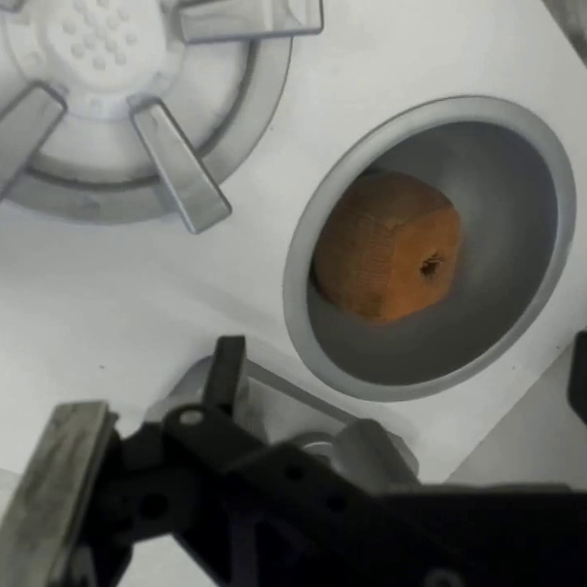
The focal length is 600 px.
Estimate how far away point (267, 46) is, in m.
0.229
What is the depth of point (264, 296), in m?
0.292
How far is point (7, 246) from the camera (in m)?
0.240
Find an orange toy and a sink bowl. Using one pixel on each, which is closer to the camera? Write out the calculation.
Orange toy: pixel (390, 244), depth ≈ 30.1 cm
Sink bowl: pixel (553, 268), depth ≈ 34.4 cm
Comparison: 30.1 < 34.4
Closer to the camera: orange toy
